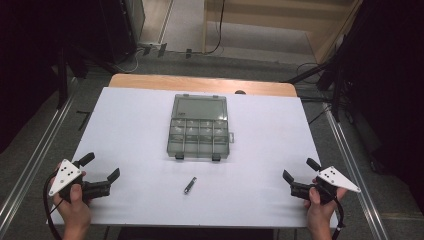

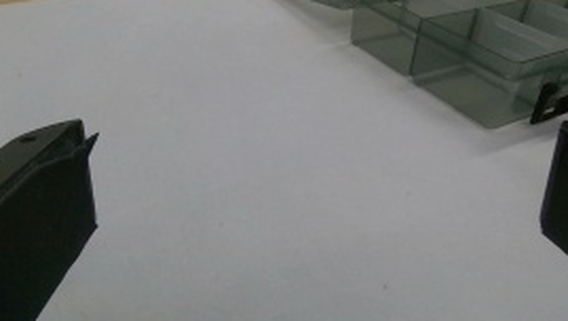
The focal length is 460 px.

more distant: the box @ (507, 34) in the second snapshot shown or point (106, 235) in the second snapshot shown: box @ (507, 34) in the second snapshot shown
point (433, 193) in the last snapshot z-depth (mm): 209
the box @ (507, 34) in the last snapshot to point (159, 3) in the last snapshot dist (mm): 268
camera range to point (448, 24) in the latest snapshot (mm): 275
